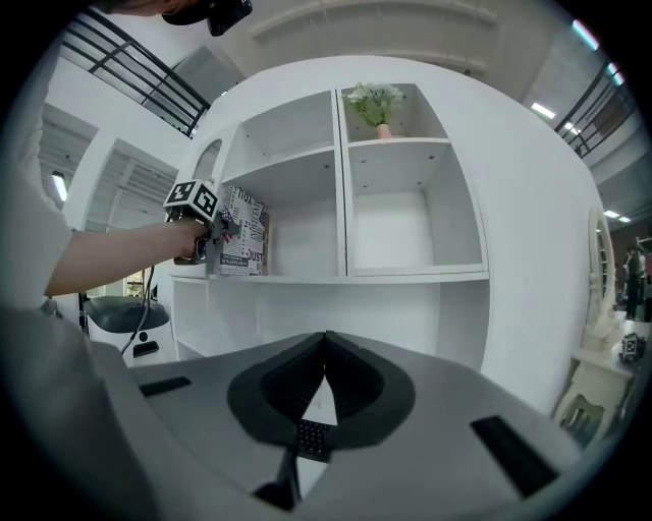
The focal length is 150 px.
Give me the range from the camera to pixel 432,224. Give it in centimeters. 44.2
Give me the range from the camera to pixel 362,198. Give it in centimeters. 54.0
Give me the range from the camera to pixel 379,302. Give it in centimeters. 47.6
